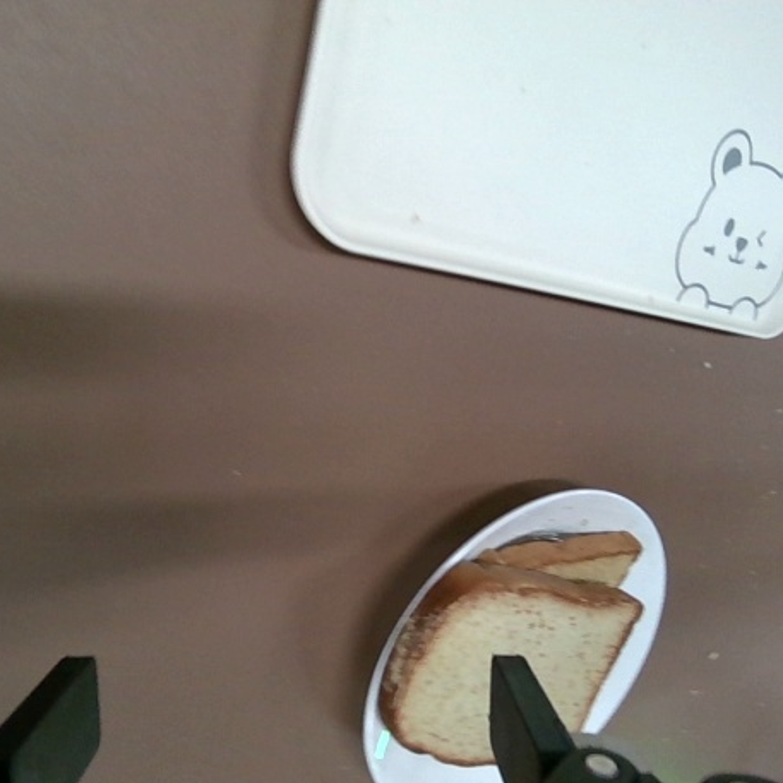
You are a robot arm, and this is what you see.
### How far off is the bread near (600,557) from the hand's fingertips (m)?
~0.264 m

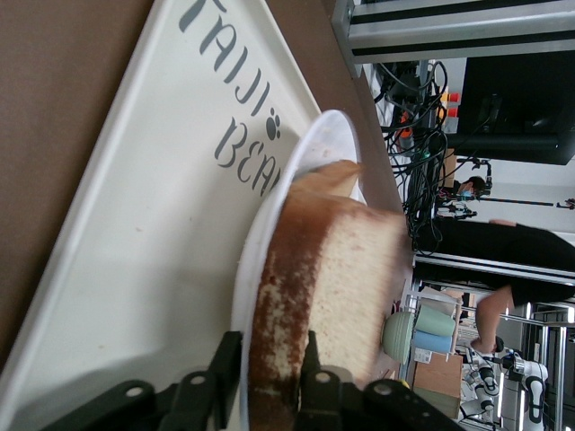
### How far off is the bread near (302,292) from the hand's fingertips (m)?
~0.060 m

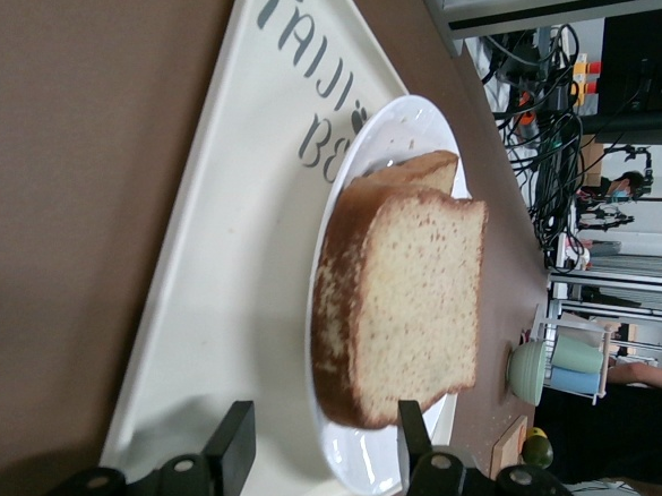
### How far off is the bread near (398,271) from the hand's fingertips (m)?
~0.066 m

